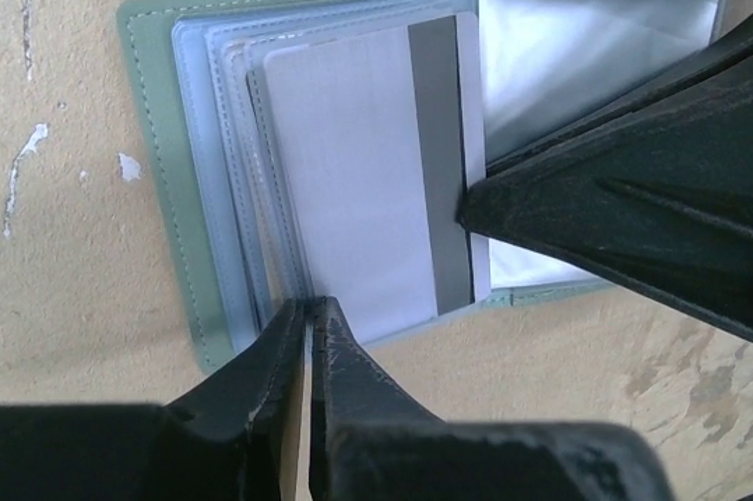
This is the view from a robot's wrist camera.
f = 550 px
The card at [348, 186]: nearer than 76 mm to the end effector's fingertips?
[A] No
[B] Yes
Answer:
[B]
